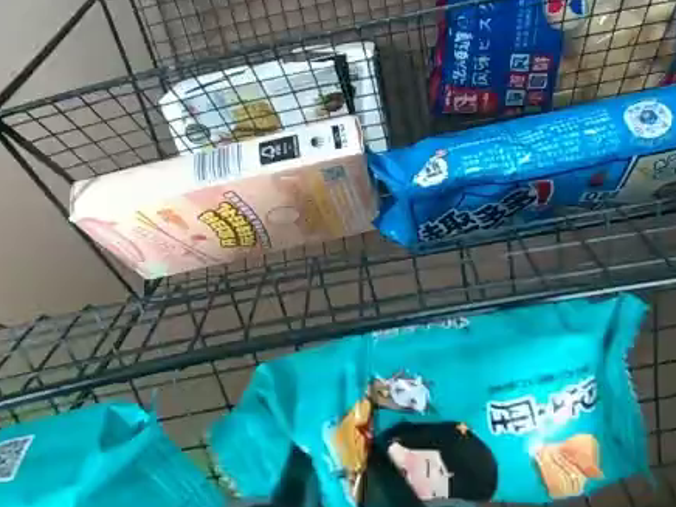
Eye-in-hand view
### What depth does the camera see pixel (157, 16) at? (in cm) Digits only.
46.0

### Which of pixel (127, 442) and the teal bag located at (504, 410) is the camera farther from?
pixel (127, 442)

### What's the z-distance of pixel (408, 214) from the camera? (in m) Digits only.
0.314

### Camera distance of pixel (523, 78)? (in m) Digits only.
0.415

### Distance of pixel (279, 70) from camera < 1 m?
yes

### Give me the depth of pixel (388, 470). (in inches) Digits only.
5.1

